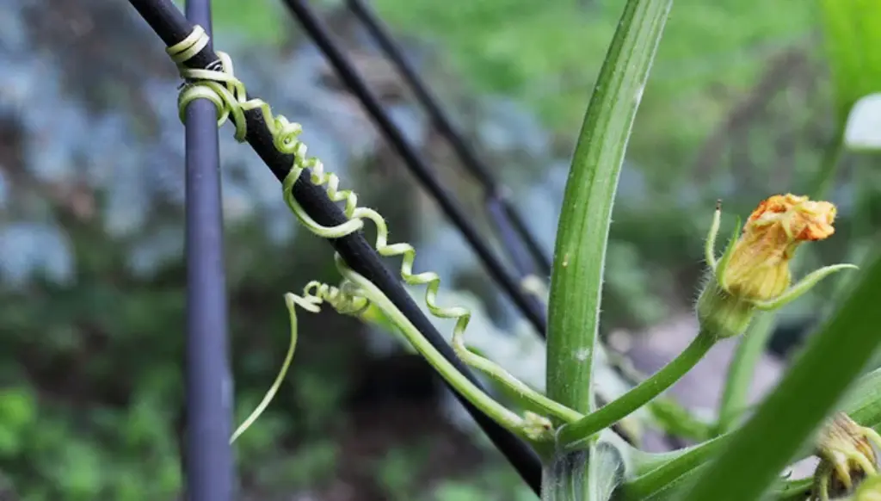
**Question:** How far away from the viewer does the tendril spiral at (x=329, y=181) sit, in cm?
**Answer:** 30.1 cm from the camera.

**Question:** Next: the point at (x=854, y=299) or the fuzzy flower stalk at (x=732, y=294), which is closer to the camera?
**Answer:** It looks like the point at (x=854, y=299) is nearer.

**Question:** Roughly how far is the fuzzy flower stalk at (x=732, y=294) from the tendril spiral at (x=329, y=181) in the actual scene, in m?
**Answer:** About 0.113 m, straight-line.

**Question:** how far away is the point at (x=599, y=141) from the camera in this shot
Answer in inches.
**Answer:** Looks like 12.8 in.

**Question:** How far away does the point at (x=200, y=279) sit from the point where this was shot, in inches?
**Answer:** Around 9.9 in.

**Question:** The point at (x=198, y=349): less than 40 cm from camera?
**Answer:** Yes.

